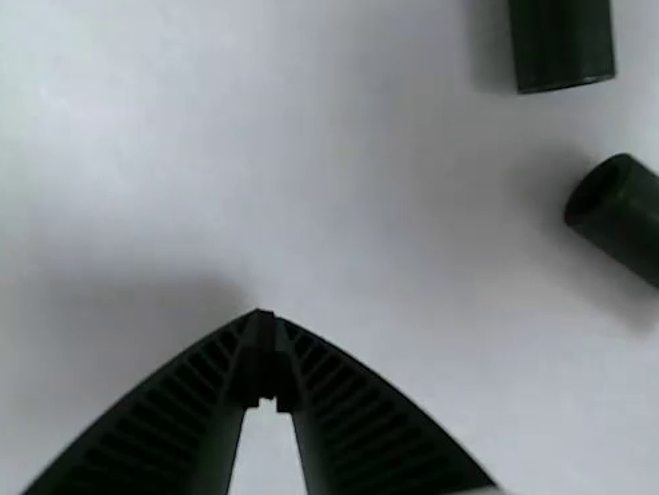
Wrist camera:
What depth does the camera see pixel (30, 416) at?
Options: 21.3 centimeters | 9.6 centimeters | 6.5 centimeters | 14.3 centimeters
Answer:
14.3 centimeters
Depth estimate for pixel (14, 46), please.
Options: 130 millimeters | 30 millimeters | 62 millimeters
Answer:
130 millimeters
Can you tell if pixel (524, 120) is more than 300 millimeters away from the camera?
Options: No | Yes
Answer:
No
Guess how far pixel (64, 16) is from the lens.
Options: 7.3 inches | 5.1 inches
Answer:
5.1 inches
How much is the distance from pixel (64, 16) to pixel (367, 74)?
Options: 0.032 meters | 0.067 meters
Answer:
0.067 meters
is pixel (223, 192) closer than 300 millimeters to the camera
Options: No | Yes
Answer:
Yes
